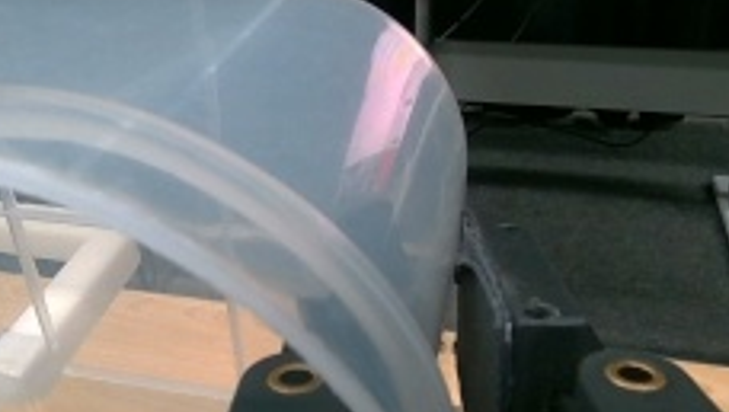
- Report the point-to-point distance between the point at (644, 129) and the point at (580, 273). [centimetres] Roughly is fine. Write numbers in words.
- seventy-two centimetres
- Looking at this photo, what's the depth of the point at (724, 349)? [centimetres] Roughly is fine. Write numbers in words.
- one hundred thirty-two centimetres
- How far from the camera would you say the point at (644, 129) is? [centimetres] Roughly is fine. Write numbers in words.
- two hundred three centimetres
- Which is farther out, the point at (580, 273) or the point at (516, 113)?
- the point at (516, 113)
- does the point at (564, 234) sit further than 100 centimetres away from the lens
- yes
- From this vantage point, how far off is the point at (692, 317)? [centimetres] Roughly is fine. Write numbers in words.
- one hundred forty centimetres
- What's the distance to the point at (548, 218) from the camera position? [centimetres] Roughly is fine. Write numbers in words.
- one hundred seventy centimetres
